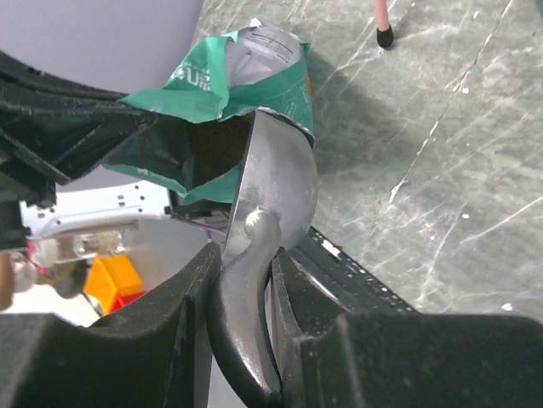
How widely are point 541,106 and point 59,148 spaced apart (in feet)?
1.45

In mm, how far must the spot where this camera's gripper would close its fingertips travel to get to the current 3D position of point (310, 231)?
430

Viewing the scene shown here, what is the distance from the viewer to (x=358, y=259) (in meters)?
0.52

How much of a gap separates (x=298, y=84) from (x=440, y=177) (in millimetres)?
213

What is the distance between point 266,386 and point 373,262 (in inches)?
17.28

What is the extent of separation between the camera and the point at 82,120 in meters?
0.24

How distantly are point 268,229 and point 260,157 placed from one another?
38 mm

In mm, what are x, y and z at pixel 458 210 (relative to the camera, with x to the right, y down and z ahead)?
(218, 7, 436)

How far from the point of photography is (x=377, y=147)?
0.49 metres

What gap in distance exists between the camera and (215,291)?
0.380 ft

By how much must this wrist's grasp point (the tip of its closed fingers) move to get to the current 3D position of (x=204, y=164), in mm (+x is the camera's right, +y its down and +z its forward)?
(-42, -49, 141)

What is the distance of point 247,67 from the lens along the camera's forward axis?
0.32 m

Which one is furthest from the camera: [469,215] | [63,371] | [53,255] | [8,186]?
[53,255]

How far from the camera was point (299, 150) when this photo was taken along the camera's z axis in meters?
0.18

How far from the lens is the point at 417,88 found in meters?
0.46

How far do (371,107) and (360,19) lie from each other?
0.12 metres

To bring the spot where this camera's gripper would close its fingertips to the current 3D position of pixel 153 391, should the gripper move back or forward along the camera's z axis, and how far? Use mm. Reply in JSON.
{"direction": "back", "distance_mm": 90}

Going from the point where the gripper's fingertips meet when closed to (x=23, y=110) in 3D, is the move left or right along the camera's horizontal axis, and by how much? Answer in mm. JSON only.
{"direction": "left", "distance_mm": 132}

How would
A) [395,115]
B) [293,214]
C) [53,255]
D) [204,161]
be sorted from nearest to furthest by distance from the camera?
[293,214] → [204,161] → [395,115] → [53,255]

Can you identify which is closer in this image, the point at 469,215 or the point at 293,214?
the point at 293,214

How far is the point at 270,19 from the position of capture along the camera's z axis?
0.59 metres

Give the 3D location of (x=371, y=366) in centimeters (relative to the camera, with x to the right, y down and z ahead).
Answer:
(0.8, 1.4, 3.1)

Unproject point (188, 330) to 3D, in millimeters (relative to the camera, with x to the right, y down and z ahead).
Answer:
(-19, 28, 82)

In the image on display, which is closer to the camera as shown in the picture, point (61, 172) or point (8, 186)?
point (8, 186)

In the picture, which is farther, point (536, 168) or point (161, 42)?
point (161, 42)

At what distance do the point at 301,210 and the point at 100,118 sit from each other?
161mm

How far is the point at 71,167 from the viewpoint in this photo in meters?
0.26
